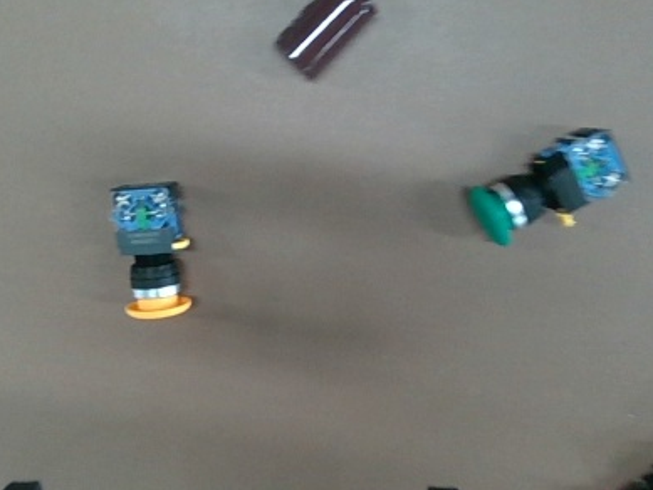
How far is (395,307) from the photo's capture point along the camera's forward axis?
1.337 feet

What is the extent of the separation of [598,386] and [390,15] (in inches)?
10.35

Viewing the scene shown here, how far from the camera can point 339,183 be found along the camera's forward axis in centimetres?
38.9

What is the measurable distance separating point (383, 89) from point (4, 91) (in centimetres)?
22.3

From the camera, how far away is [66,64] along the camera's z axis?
14.60 inches

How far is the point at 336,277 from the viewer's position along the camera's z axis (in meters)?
0.40

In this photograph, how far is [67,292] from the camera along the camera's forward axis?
404 millimetres

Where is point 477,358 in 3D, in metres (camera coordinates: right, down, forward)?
(0.095, 0.072, 0.416)

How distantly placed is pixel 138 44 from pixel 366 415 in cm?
26.9

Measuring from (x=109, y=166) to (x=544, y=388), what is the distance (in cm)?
30.5

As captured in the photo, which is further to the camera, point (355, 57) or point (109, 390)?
point (109, 390)

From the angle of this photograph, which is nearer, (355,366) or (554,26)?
(554,26)

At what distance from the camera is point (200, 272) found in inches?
15.82

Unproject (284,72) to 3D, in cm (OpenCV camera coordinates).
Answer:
(-2.4, -9.8, 37.4)

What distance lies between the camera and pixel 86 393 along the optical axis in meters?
0.42

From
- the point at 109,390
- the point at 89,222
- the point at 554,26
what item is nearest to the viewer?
the point at 554,26

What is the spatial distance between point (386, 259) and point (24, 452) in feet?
0.92

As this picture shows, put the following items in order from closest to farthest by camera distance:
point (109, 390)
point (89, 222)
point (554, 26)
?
point (554, 26)
point (89, 222)
point (109, 390)

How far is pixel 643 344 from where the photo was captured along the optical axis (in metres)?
0.41

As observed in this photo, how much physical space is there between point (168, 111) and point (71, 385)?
0.632 ft

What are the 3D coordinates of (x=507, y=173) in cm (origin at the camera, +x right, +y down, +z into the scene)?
(10.5, -4.1, 38.8)

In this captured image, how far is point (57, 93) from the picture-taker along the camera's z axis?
37.5 centimetres
